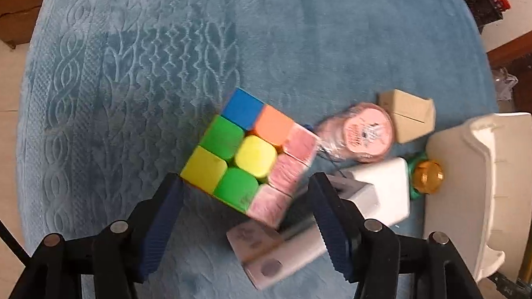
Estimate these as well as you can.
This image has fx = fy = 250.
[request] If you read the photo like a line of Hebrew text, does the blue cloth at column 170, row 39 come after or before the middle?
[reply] after
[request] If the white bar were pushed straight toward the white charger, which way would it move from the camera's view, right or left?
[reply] right
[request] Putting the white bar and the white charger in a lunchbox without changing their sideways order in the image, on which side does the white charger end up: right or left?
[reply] right
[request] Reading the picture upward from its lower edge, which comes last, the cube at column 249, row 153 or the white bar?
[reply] the cube
